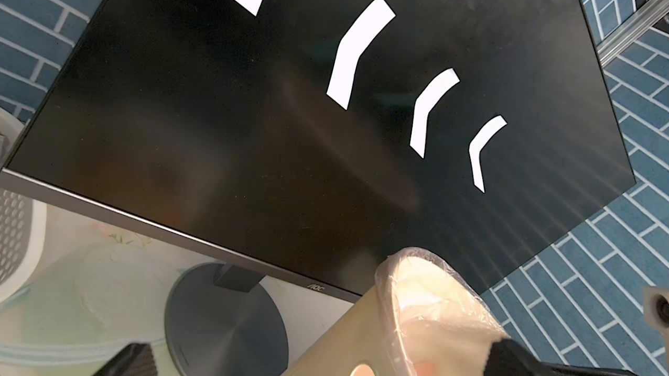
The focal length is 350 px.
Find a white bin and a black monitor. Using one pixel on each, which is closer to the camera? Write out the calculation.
White bin: pixel (420, 330), depth ≈ 38.0 cm
Black monitor: pixel (329, 92), depth ≈ 26.7 cm
Comparison: 26.7 < 38.0
Closer: black monitor
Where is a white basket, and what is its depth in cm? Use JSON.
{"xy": [14, 223], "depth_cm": 34.3}
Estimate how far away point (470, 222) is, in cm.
43.0
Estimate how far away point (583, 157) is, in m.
0.411
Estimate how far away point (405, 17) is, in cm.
24.6
